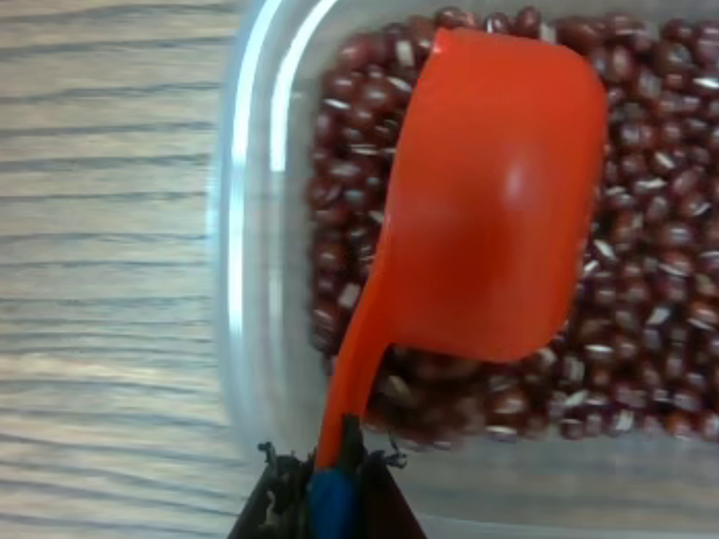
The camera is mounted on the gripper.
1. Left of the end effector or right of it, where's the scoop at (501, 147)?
right
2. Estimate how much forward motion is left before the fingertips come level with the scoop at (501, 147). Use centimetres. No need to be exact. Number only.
4
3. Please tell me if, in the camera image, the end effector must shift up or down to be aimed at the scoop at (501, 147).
up
